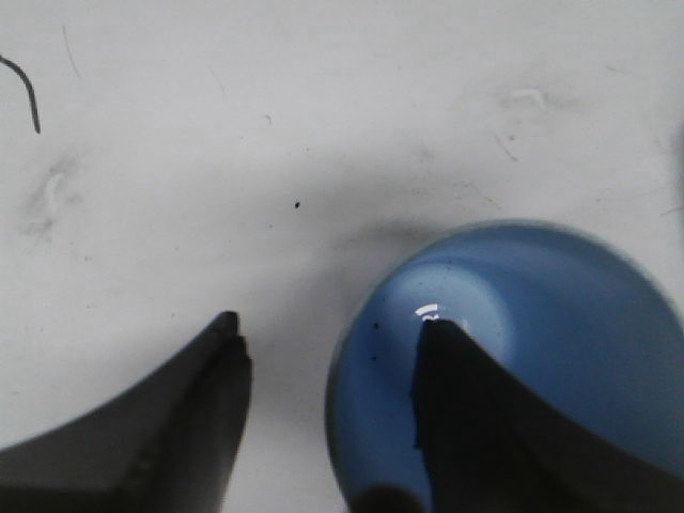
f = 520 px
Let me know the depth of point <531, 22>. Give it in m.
0.191 m
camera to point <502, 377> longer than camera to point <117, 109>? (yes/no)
no
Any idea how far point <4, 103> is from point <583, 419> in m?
0.229 m
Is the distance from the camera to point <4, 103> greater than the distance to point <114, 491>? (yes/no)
yes
